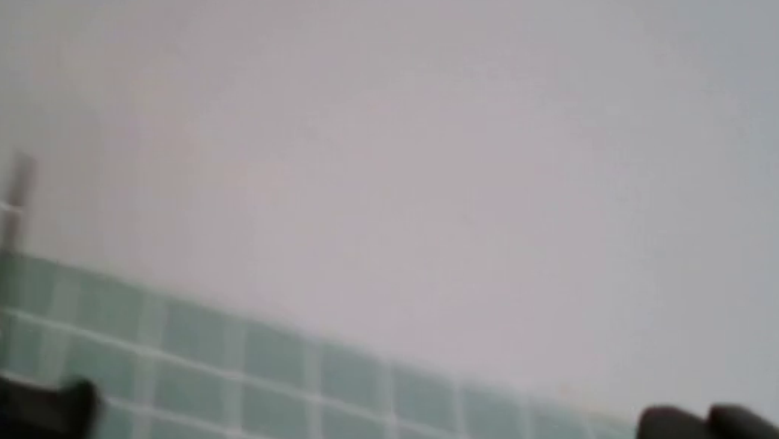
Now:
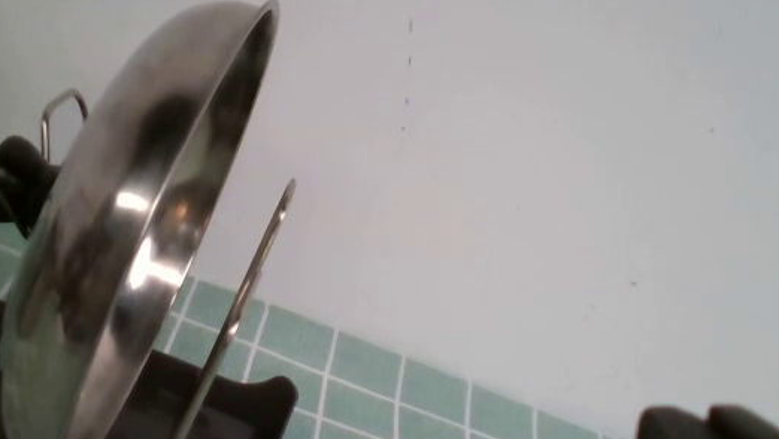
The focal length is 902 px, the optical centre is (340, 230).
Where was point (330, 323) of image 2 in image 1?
[144, 282]
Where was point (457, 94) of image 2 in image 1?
[250, 29]
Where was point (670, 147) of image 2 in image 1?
[492, 79]
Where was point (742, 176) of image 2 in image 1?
[569, 107]
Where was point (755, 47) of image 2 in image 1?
out of view
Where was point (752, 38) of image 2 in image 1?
out of view
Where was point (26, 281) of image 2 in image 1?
out of view
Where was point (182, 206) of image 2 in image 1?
out of view
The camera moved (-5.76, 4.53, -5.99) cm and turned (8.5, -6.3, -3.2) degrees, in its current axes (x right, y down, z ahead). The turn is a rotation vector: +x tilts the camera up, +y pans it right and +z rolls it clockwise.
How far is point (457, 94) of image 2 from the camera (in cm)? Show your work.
Same point in image 1: (250, 29)
Lens distortion: small
With the camera's turn undone = (250, 29) rotated by (-8.5, 6.3, 3.2) degrees = (358, 165)
Shift in x = 358 − 457 = -99 px
Pixels from centre = 358 − 340 = 18 px
Depth = (focal length × move right − pixels from centre × move ahead) / shift = (902 × (-5.76) − 18 × (-5.99)) / (-99) = (-5195.52 − (-107.82)) / (-99) = -5087.7 / (-99) = 51.4 cm
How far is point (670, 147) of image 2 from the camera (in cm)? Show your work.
Same point in image 1: (492, 79)
Lens distortion: small
With the camera's turn undone = (492, 79) rotated by (-8.5, 6.3, 3.2) degrees = (598, 224)
Shift in y = 224 − 147 = 77 px
Pixels from centre = 224 − 230 = -6 px
Depth = (focal length × move down − pixels from centre × move ahead) / shift = (902 × 4.53 − (-6) × (-5.99)) / 77 = (4086.06 − 35.94) / 77 = 4050.12 / 77 = 52.6 cm
